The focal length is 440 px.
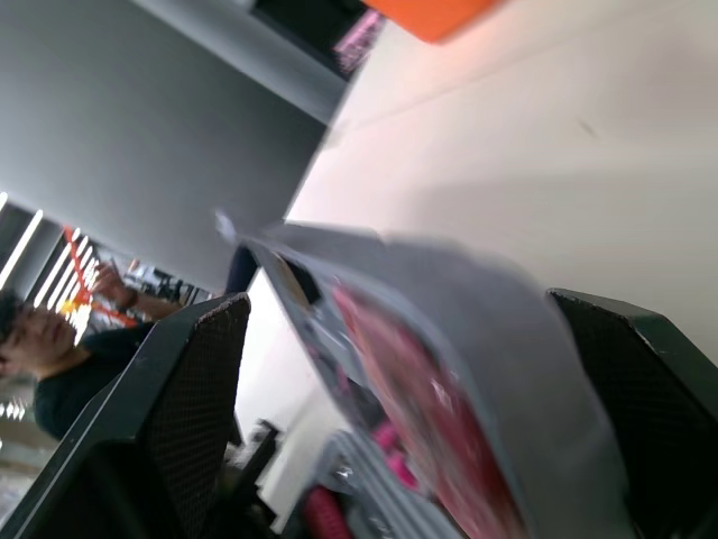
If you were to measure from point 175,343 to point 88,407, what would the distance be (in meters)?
0.014

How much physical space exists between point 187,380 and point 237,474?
8.79 inches

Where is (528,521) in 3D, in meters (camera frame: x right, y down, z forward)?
(0.025, 0.038, 0.065)

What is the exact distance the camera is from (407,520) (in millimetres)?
201

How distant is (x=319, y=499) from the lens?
25.9 cm

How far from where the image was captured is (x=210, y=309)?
0.082m

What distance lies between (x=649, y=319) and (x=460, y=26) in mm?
426

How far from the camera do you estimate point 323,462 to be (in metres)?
0.283

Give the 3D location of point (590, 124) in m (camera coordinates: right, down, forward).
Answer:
(0.120, -0.076, 0.228)

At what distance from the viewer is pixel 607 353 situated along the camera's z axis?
0.073 m

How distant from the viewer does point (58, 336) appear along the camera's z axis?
0.997 metres

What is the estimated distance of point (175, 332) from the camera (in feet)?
0.231

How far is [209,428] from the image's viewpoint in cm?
7.4

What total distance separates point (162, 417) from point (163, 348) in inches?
0.46

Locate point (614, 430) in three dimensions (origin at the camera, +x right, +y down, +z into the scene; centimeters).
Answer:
(4.2, 2.7, 7.2)

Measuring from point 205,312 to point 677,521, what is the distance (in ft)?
0.258

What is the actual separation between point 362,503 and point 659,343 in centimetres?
21.0

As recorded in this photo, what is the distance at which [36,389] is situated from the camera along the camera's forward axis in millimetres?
994
